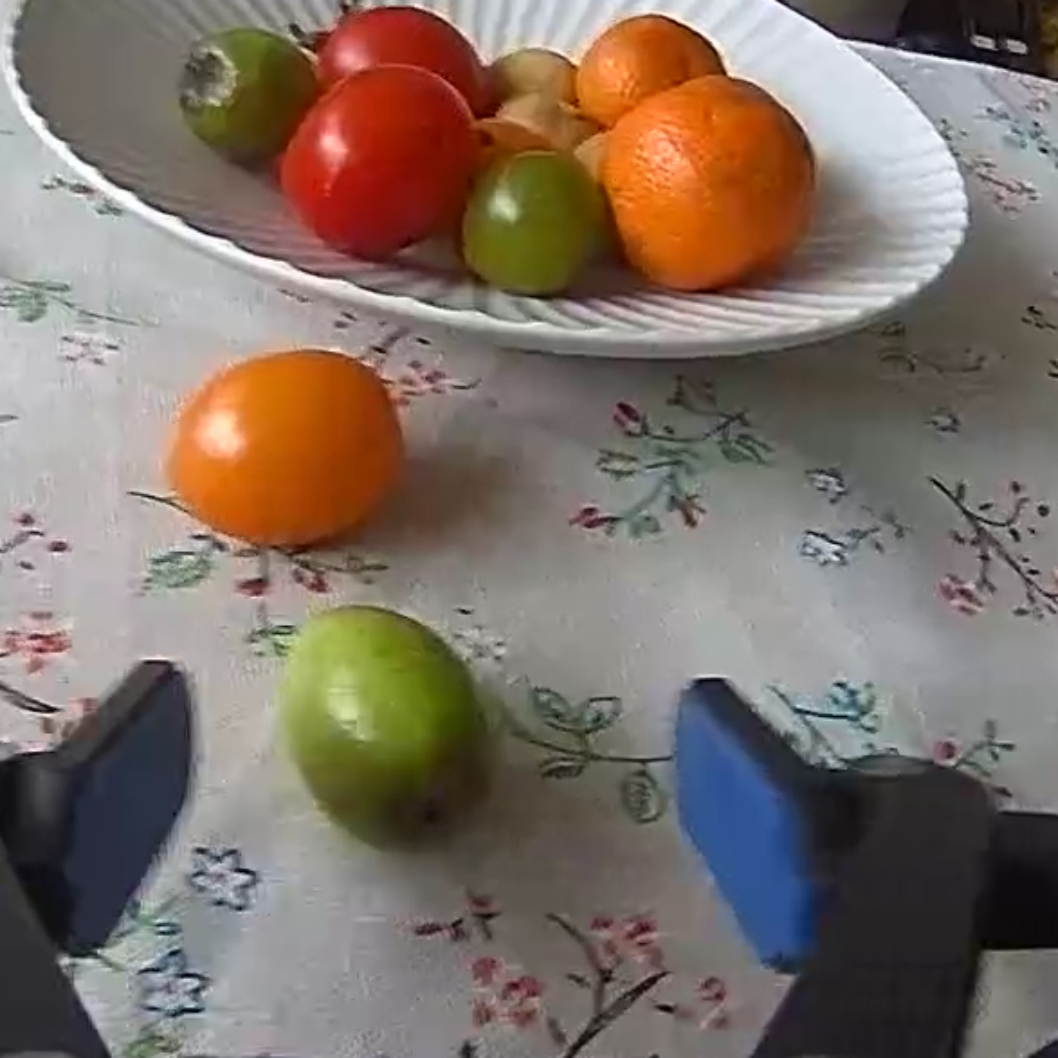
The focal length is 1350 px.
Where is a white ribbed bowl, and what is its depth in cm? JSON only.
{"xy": [853, 256], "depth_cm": 26.1}
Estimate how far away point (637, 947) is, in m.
0.171
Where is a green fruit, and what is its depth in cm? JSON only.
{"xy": [384, 720], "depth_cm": 17.3}
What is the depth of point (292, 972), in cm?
15.9
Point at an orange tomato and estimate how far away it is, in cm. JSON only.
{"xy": [285, 446], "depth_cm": 20.8}
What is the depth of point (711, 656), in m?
0.216
